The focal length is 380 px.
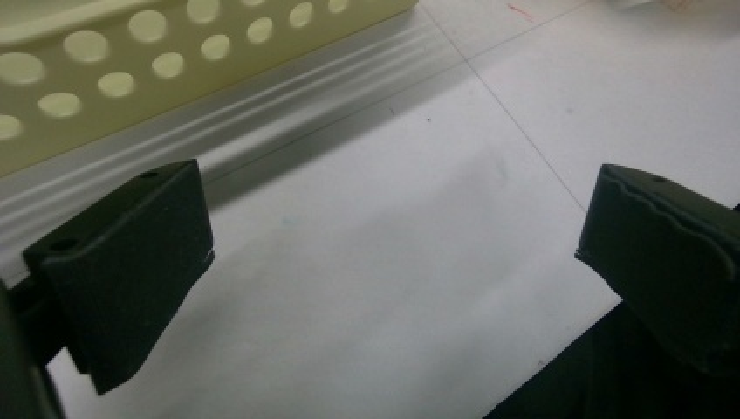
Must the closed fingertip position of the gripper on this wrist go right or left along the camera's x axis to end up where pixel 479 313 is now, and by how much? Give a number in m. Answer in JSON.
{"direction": "right", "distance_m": 0.031}

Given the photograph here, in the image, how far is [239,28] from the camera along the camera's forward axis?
0.379ft

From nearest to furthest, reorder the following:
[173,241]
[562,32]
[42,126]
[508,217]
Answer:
[173,241]
[42,126]
[508,217]
[562,32]

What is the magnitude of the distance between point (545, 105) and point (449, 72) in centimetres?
4.3

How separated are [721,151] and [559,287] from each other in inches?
4.16

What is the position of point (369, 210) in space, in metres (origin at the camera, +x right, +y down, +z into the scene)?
(0.000, 0.000, 0.131)

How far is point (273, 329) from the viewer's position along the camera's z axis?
11.4 centimetres

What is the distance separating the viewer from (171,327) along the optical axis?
10.9 cm

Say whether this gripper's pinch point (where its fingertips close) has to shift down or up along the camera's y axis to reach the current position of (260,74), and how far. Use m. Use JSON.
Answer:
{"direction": "up", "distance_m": 0.046}

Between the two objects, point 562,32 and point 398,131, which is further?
point 562,32

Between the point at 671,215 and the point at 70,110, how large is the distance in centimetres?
14.5

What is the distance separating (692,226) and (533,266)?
7.4cm

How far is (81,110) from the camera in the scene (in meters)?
0.108

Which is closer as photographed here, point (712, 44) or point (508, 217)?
point (508, 217)

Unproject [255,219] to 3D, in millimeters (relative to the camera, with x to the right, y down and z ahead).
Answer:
(-38, 3, 124)

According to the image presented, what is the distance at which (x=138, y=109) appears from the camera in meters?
0.121

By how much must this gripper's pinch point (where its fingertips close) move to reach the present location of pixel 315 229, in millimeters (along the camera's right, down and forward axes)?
(-23, 11, 18)

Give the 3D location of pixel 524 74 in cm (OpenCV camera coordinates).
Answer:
(6.6, -5.8, 16.1)

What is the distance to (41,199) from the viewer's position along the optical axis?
0.116 metres

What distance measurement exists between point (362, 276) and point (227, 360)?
0.047 metres

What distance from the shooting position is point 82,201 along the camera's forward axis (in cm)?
11.8

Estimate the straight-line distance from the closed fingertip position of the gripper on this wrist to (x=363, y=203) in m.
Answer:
0.025

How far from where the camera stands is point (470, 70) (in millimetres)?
158

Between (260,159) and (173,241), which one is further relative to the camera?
(260,159)

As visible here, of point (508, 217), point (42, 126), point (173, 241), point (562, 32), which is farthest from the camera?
point (562, 32)

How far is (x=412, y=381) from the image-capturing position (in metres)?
0.114
